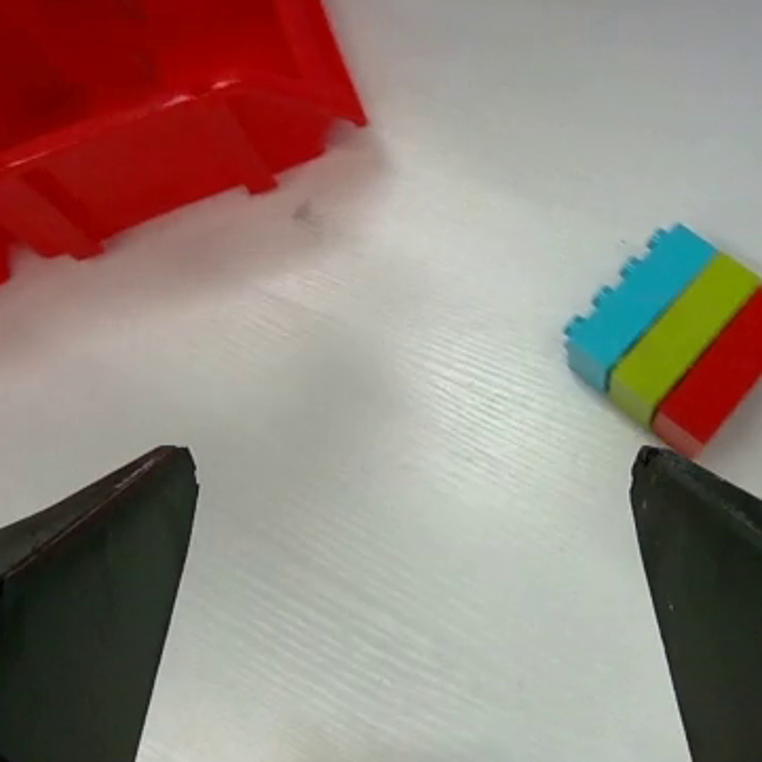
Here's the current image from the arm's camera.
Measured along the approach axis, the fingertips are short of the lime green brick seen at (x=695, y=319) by 12.2 cm.
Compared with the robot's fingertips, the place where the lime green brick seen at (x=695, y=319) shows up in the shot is higher.
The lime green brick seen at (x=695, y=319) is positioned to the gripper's right.
